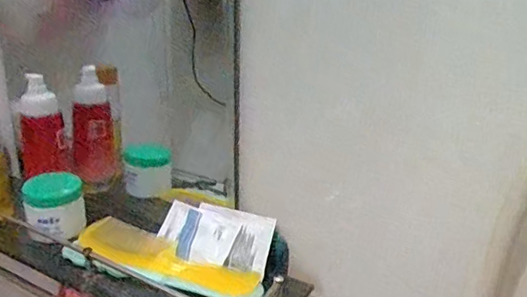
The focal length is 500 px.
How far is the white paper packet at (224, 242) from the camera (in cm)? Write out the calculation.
Edge pixels: (161, 225), (270, 249)
Real size ≈ 10.6 cm
Size in pixels = √((270 − 161)² + (249 − 225)²) = 112 px
Distance = focal length × real size ÷ size in pixels = 500 × 10.6 ÷ 112 = 47.3 cm
